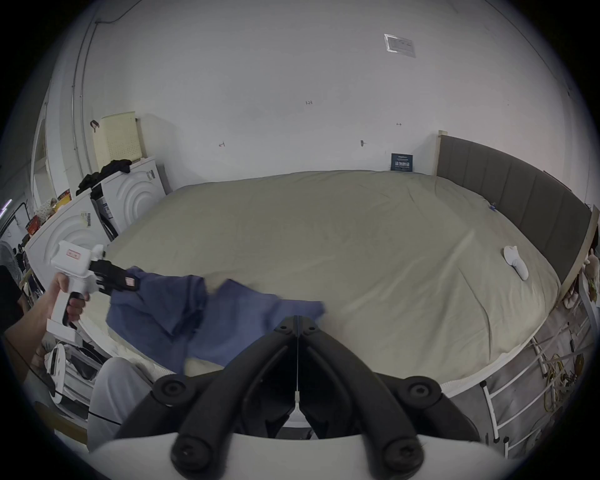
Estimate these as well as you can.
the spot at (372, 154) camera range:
106 centimetres
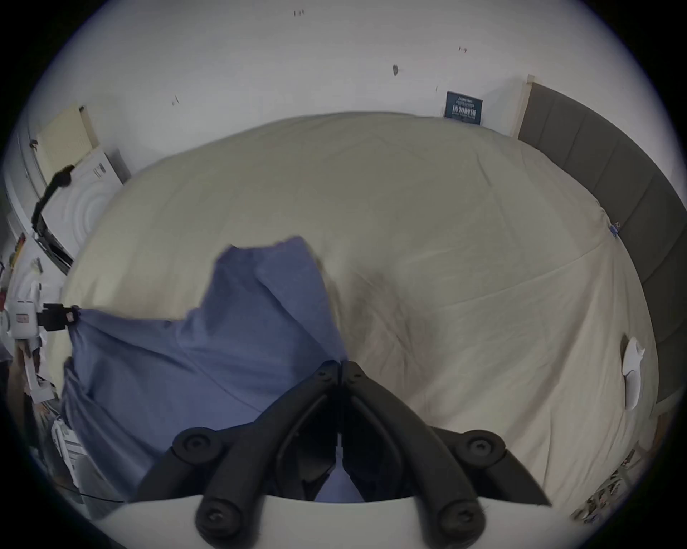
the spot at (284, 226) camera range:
25 centimetres
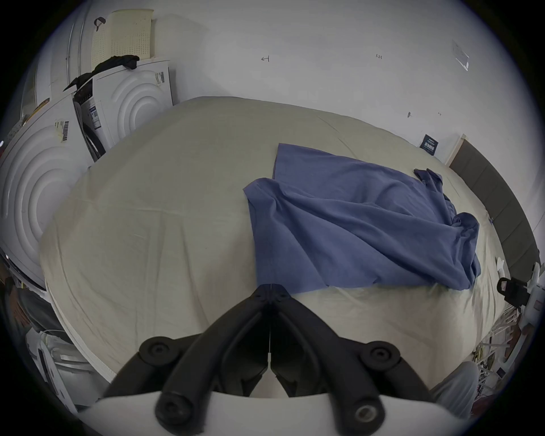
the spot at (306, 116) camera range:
57 centimetres
